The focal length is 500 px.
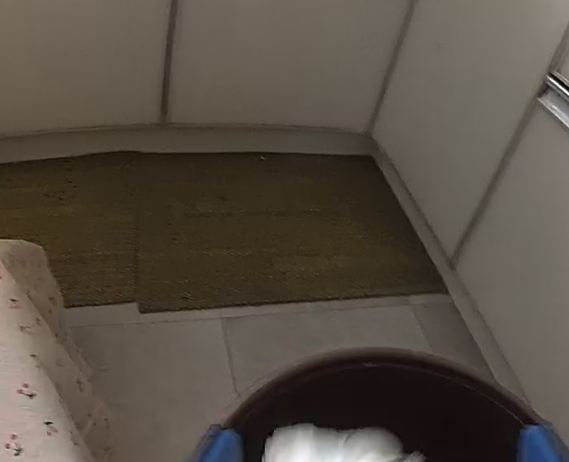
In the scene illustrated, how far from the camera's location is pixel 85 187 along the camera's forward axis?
84.2cm

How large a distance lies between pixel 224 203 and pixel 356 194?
256 mm

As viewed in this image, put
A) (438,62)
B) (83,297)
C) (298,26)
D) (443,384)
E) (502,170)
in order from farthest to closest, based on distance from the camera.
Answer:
(298,26)
(438,62)
(83,297)
(502,170)
(443,384)

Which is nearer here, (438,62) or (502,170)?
(502,170)

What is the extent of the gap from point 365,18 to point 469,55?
23.1 cm

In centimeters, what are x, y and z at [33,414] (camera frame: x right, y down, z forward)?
(-16.3, 10.6, 27.1)

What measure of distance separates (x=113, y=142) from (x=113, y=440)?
0.607 m

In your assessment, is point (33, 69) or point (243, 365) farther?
point (33, 69)

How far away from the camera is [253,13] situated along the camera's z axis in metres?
0.769

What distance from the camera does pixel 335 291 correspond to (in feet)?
2.446

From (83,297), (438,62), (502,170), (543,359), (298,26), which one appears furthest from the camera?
(298,26)

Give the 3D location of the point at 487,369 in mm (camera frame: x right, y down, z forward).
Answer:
(297, 201, 669)

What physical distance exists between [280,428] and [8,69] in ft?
2.482

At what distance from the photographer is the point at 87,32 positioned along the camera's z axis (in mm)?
724

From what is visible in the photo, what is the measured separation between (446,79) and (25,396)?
0.679m

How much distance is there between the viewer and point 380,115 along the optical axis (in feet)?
3.051

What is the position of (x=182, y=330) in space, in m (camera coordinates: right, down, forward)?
(-0.139, 0.128, 0.649)

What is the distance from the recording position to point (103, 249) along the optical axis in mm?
737

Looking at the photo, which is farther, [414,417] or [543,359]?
[543,359]

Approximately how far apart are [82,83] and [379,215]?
586 millimetres

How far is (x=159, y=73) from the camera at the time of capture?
0.808 meters

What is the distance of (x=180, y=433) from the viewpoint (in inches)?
21.12

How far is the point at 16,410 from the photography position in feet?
0.881
